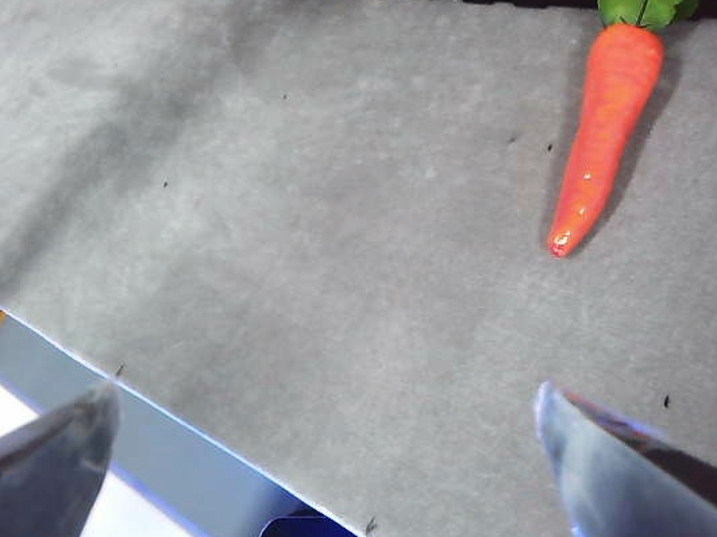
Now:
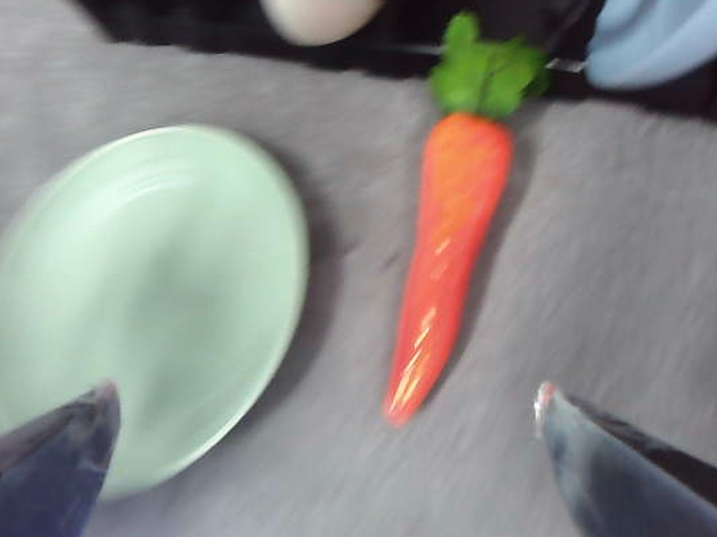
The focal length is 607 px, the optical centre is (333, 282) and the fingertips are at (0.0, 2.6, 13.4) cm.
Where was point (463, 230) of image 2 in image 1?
[621, 112]
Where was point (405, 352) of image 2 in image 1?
[566, 206]
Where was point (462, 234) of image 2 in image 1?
[620, 115]
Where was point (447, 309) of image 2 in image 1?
[603, 175]
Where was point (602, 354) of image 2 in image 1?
out of view
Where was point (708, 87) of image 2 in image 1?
out of view
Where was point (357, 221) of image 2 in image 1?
[521, 118]
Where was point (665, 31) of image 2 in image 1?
out of view
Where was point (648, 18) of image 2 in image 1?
out of view
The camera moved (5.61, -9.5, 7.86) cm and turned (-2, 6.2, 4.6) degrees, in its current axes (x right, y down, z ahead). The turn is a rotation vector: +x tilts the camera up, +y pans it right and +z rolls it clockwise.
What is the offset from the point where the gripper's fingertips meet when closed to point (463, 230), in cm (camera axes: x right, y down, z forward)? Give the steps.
Same point in image 1: (621, 112)
Lens distortion: small
Without the rotation = (621, 112) rotated by (2, -6.2, -4.6) degrees = (532, 77)
Disparity in y = 77 − 230 = -153 px
Pixels from centre = 77 − 282 = -205 px
Depth = (focal length × move down − pixels from centre × move ahead) ÷ disparity = (607 × (-9.5) − (-205) × 7.86) ÷ (-153) = (-5766.5 − (-1611.3)) ÷ (-153) = -4155.2 ÷ (-153) = 27.2 cm
Right of the camera = (x − centre x) × depth ÷ focal length = (463 − 333) × 27.2 ÷ 607 = 5.8 cm
Down from the camera = (y − centre y) × depth ÷ focal length = (230 − 282) × 27.2 ÷ 607 = -2.3 cm
Offset = (right, down, depth) − fingertips = (5.8, -2.3, 27.2) − (0.0, 2.6, 13.4) = (5.8, -4.9, 13.8) cm
If I closed now, would that point be between the fingertips? no
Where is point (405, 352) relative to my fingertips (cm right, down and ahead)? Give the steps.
Same point in image 1: (566, 206)
Lens distortion: small
Without the rotation = (566, 206) rotated by (2, -6.2, -4.6) degrees = (487, 172)
Disparity in y = 172 − 352 = -180 px
Pixels from centre = 172 − 282 = -110 px
Depth = (focal length × move down − pixels from centre × move ahead) ÷ disparity = (607 × (-9.5) − (-110) × 7.86) ÷ (-180) = (-5766.5 − (-864.6)) ÷ (-180) = -4901.9 ÷ (-180) = 27.2 cm
Right of the camera = (x − centre x) × depth ÷ focal length = (405 − 333) × 27.2 ÷ 607 = 3.2 cm
Down from the camera = (y − centre y) × depth ÷ focal length = (352 − 282) × 27.2 ÷ 607 = 3.1 cm
Offset = (right, down, depth) − fingertips = (3.2, 3.1, 27.2) − (0.0, 2.6, 13.4) = (3.2, 0.5, 13.8) cm
If I closed now, would that point be between the fingertips? no
